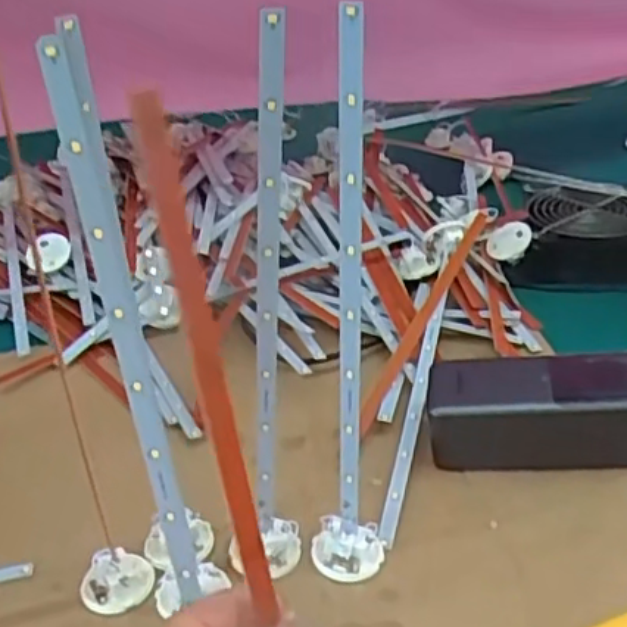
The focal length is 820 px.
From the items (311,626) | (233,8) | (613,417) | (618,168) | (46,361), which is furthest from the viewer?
(233,8)

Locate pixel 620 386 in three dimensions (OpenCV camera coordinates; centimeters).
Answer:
(18.0, 4.3, 48.3)

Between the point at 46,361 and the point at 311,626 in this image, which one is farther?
the point at 46,361

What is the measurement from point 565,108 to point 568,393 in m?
0.682

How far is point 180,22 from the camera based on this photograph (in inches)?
44.00

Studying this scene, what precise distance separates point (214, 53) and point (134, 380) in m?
0.895

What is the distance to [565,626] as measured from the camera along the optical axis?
0.424 meters

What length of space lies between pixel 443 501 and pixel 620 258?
0.311 meters

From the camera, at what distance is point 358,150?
0.337 meters

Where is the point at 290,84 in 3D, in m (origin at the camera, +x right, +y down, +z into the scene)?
(-0.031, -0.315, 1.129)

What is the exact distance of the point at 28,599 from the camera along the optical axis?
1.493 ft

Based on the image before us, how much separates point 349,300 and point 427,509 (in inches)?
7.00

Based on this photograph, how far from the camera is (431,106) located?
1049 mm

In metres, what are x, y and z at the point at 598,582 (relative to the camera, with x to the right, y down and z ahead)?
(0.152, 0.144, 0.443)

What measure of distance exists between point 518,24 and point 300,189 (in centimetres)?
47.1

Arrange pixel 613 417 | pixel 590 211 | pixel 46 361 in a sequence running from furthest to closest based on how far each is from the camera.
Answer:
1. pixel 590 211
2. pixel 46 361
3. pixel 613 417

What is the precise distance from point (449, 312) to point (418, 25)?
536 millimetres

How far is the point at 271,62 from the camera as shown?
317 mm

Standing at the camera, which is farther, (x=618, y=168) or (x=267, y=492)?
(x=618, y=168)

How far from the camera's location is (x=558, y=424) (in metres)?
0.483

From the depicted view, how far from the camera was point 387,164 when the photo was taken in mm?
888

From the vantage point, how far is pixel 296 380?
1.900ft
